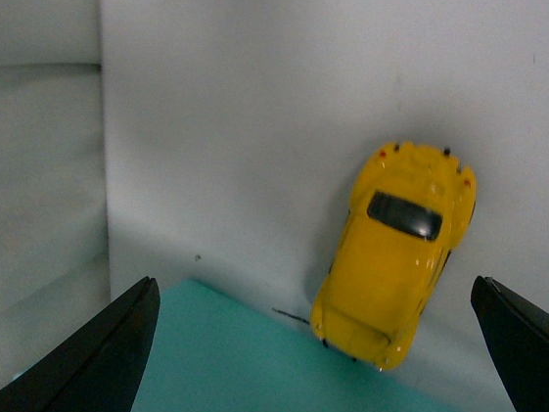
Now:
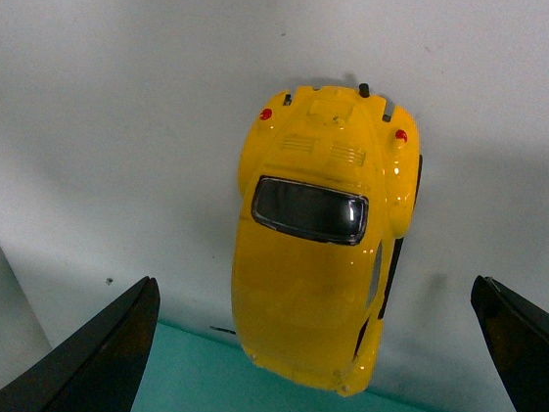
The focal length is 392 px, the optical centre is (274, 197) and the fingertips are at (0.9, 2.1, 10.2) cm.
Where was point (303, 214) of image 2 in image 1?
[400, 218]
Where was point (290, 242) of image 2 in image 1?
[390, 234]
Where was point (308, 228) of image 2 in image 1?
[402, 227]
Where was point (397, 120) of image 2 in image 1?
[465, 174]
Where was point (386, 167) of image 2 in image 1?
[455, 201]
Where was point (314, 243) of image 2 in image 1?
[405, 236]
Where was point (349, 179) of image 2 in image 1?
[434, 202]
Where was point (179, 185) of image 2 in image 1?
[288, 192]
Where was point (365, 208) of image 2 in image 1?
[440, 222]
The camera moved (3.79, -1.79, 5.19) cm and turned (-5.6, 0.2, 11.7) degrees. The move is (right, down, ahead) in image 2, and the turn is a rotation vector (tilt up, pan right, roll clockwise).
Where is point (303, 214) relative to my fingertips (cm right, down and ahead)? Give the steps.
Match in image 1: (400, 218)
Lens distortion: small
Corrected for the turn = (400, 218) rotated by (5.6, -0.2, -11.7) degrees = (397, 154)
Parallax in x = 397 − 303 = 94 px
Pixels from centre = 397 − 274 = 123 px
Depth = (focal length × move right − pixels from centre × move ahead) ÷ parallax = (392 × 3.79 − 123 × 5.19) ÷ 94 = (1485.68 − 638.37) ÷ 94 = 847.31 ÷ 94 = 9.0 cm
Right of the camera = (x − centre x) × depth ÷ focal length = (303 − 274) × 9.0 ÷ 392 = 0.7 cm
Down from the camera = (y − centre y) × depth ÷ focal length = (214 − 197) × 9.0 ÷ 392 = 0.4 cm
Offset = (right, down, depth) − fingertips = (0.7, 0.4, 9.0) − (0.9, 2.1, 10.2) = (-0.2, -1.7, -1.2) cm
Would closing now pinch that exact spot? no
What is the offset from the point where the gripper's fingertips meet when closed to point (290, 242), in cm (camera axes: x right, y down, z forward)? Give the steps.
Match in image 1: (390, 234)
Lens distortion: small
Corrected for the turn = (390, 234) rotated by (5.6, -0.2, -11.7) degrees = (390, 172)
Parallax in x = 390 − 290 = 100 px
Pixels from centre = 390 − 274 = 116 px
Depth = (focal length × move right − pixels from centre × move ahead) ÷ parallax = (392 × 3.79 − 116 × 5.19) ÷ 100 = (1485.68 − 602.04) ÷ 100 = 883.64 ÷ 100 = 8.8 cm
Right of the camera = (x − centre x) × depth ÷ focal length = (290 − 274) × 8.8 ÷ 392 = 0.4 cm
Down from the camera = (y − centre y) × depth ÷ focal length = (242 − 197) × 8.8 ÷ 392 = 1.0 cm
Offset = (right, down, depth) − fingertips = (0.4, 1.0, 8.8) − (0.9, 2.1, 10.2) = (-0.5, -1.1, -1.4) cm
Would closing now pinch that exact spot? maybe
